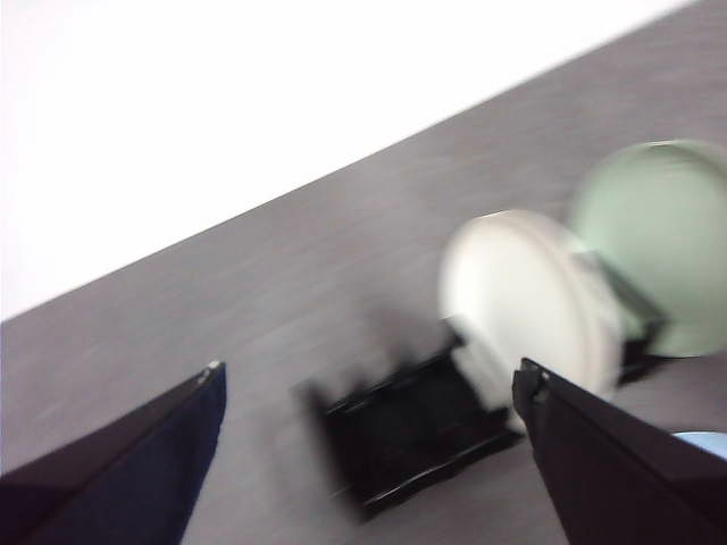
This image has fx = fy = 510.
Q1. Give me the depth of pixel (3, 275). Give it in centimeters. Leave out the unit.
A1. 74.4

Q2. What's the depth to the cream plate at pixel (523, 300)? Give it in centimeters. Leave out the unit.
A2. 48.5

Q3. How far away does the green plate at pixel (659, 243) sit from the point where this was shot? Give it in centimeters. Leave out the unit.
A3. 50.3

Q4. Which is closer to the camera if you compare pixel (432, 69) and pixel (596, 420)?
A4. pixel (596, 420)

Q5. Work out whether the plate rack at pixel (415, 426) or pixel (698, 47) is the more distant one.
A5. pixel (698, 47)

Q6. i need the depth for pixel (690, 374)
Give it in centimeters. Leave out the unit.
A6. 50.1

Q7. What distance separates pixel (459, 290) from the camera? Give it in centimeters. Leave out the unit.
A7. 53.7

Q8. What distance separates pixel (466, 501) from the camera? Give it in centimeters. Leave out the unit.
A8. 47.1

